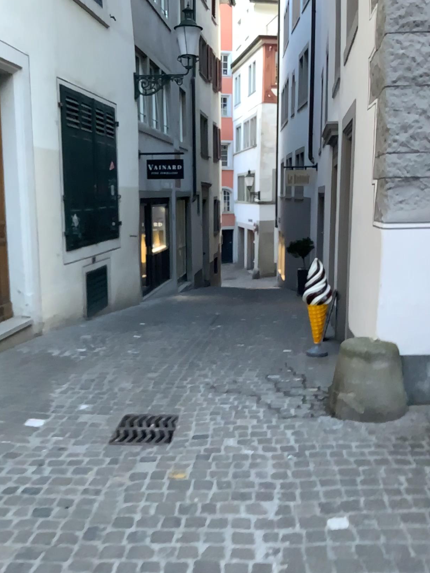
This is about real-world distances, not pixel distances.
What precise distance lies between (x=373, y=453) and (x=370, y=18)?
9.59 ft

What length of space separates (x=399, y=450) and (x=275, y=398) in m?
1.17

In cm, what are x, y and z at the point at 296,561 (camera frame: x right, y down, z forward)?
(30, 102, 212)

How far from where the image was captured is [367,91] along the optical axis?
4.07 metres

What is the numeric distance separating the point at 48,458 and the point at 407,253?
8.05ft

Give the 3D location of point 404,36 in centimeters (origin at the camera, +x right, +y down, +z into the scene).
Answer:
(114, -150, 335)

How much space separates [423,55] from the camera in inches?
132

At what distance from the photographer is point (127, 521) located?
8.04 ft

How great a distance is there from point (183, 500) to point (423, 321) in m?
1.93

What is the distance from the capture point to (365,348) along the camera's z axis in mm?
3588

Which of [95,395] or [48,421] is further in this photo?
[95,395]

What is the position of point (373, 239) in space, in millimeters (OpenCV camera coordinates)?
(1031, -305, 3669)

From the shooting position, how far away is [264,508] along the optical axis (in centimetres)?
252

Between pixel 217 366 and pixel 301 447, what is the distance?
1.87m

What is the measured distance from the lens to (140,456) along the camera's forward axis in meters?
3.16

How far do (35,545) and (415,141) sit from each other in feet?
9.80

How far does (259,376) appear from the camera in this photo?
4.60m

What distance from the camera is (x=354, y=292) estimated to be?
15.2 feet

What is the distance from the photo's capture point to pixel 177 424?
3646 millimetres
